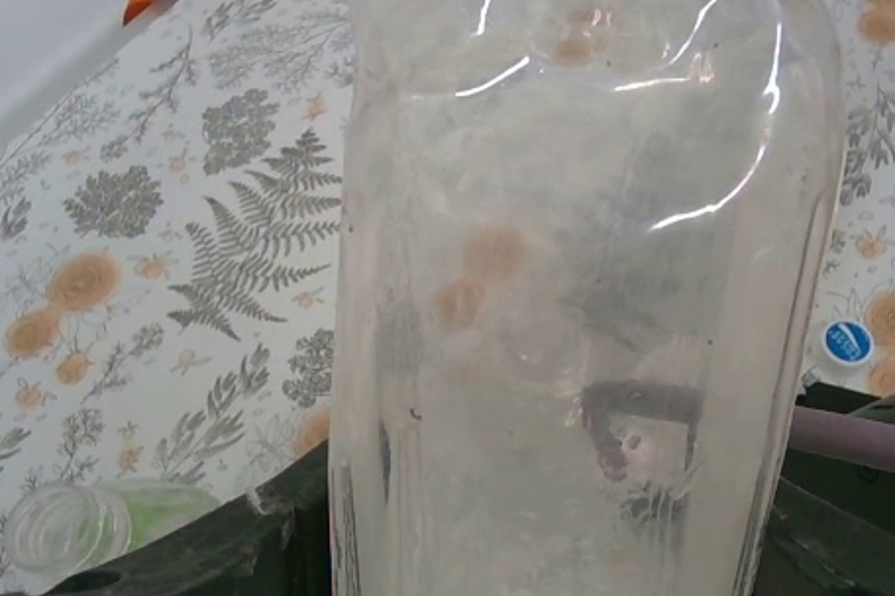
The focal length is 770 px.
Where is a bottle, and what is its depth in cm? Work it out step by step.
Location: (67, 526)
Endpoints: (6, 551), (175, 482)
Size in the image = √((175 − 6)² + (551 − 482)²) = 183 px
Actual size ≈ 9.1 cm
Distance = focal length × actual size / size in the image = 770 × 9.1 / 183 = 38.3 cm
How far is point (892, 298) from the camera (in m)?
0.448
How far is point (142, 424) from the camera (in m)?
0.424
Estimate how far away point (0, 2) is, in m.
0.514
